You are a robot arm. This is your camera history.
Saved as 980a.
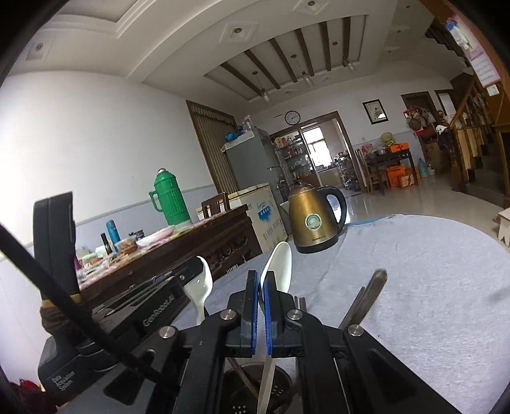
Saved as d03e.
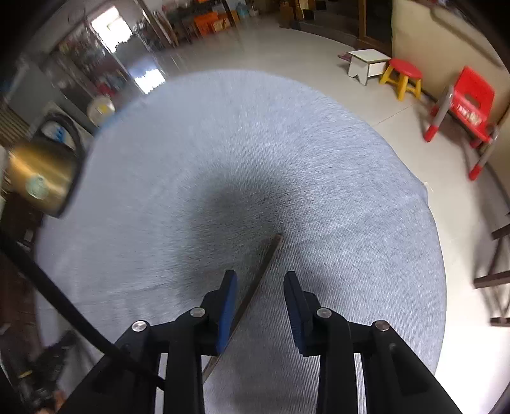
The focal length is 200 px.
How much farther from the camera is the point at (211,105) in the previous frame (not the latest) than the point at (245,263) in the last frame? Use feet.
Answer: 9.6 ft
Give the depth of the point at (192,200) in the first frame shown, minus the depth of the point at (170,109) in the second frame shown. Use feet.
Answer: 6.2 ft
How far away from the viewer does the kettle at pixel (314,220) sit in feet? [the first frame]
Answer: 2.0 ft
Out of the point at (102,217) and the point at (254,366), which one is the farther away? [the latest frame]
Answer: the point at (102,217)
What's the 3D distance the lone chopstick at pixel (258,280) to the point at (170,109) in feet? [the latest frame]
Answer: 1.1 ft
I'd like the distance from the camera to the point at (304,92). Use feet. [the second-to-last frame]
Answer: 12.6 ft
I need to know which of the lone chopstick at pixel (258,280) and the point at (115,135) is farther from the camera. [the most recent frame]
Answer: the point at (115,135)
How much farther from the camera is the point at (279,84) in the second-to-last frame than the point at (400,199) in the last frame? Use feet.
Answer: 10.2 ft
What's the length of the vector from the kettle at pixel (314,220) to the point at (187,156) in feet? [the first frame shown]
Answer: 7.1 ft
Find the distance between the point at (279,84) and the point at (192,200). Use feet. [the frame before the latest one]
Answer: 10.0 ft
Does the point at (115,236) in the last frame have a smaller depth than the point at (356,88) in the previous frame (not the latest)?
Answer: yes
